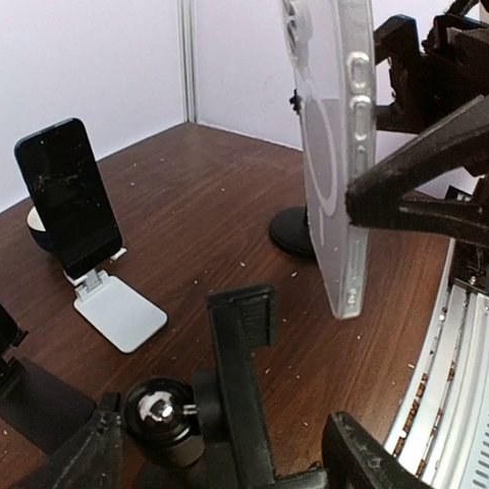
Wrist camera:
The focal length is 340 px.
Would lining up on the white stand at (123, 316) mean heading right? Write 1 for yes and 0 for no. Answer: 0
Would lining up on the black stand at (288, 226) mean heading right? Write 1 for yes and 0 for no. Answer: 1
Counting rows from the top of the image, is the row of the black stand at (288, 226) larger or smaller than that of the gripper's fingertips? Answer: smaller
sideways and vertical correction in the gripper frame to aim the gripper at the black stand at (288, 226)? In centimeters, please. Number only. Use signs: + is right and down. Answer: (9.7, 7.7)
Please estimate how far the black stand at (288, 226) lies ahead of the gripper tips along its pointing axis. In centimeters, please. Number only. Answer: 39.8
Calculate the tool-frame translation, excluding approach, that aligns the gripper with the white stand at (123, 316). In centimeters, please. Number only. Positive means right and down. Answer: (-11.0, 13.1)
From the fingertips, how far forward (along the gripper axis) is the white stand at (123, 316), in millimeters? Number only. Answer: 249
